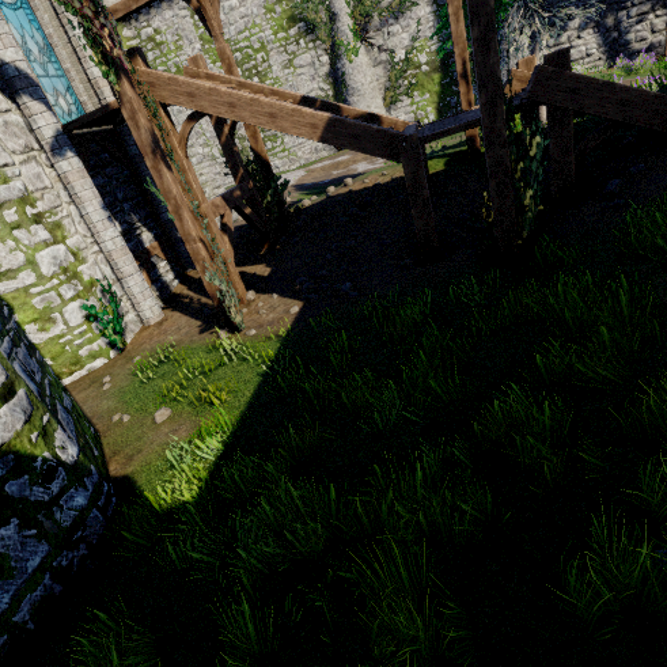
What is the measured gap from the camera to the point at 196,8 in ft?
41.4

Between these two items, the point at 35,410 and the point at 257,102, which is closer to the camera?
the point at 35,410

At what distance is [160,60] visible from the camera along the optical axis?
112ft

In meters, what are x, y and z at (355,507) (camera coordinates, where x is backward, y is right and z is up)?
(-4.34, 0.22, -1.81)

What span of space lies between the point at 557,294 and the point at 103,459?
727cm

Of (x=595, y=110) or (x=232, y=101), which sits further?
(x=232, y=101)

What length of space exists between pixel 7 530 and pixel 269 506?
2.65 meters

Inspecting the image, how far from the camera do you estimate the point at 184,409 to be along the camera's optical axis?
24.3 ft

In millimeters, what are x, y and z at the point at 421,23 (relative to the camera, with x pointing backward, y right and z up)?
(-30457, 5625, 19811)

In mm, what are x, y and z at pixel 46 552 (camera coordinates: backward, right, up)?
(-4428, -3134, -2398)

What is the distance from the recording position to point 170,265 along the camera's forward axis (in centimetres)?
1396

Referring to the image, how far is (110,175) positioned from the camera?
1247 cm

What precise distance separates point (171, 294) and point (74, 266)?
3221 mm

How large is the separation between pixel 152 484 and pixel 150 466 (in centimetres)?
47

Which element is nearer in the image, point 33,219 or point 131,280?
point 33,219

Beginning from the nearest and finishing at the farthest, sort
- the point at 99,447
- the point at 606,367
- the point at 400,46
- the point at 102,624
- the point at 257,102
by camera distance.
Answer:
the point at 102,624 < the point at 606,367 < the point at 99,447 < the point at 257,102 < the point at 400,46

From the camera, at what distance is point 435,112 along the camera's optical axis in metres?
32.6

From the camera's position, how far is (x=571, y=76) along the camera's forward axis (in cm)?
822

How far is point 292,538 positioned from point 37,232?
31.4ft

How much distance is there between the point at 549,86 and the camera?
833cm

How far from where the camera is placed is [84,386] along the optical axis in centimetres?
993

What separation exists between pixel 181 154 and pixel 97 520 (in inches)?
316

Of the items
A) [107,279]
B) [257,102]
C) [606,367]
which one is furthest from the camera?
[107,279]
